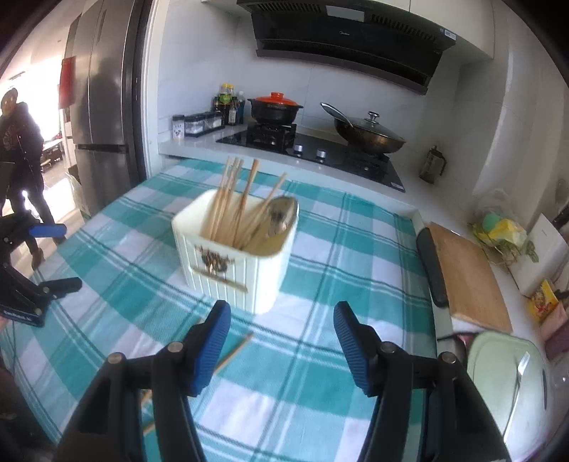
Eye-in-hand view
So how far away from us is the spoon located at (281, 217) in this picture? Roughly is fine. 31 centimeters or so.
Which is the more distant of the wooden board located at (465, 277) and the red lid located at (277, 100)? The red lid is farther.
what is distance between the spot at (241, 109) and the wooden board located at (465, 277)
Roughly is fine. Best guess: 128 centimeters.
